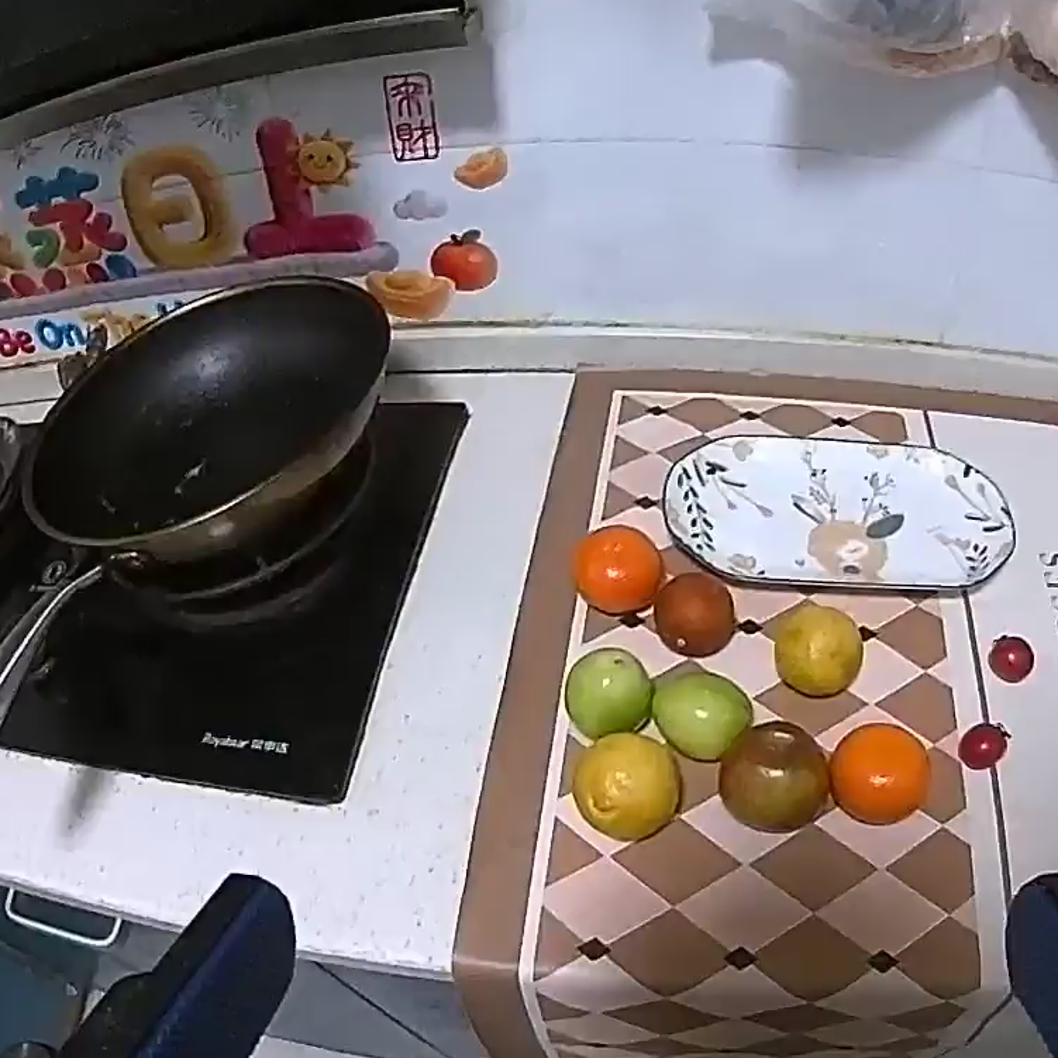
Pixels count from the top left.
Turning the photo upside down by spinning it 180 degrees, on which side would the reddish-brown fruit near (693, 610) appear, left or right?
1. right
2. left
2. left
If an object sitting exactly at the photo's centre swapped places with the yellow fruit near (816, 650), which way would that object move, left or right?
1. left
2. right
2. right
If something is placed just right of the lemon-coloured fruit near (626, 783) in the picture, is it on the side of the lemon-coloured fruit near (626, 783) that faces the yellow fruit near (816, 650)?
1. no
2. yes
2. yes
